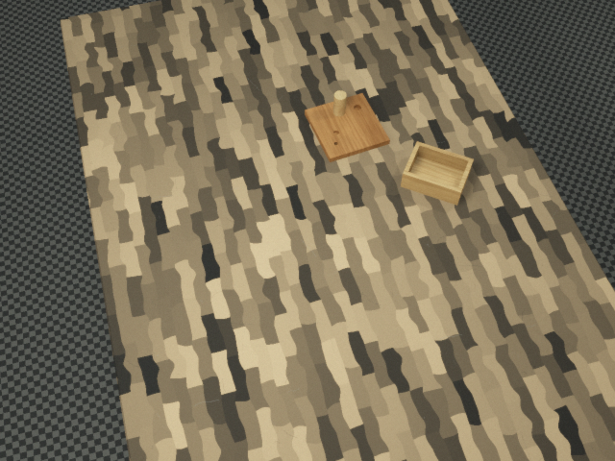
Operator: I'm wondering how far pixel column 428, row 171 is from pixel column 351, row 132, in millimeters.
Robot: 126
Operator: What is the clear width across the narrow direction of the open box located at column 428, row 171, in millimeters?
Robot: 50
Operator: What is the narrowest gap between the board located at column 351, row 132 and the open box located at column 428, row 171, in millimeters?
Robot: 40
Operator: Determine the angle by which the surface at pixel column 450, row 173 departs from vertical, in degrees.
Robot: 89
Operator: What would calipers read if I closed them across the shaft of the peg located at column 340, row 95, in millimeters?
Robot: 18
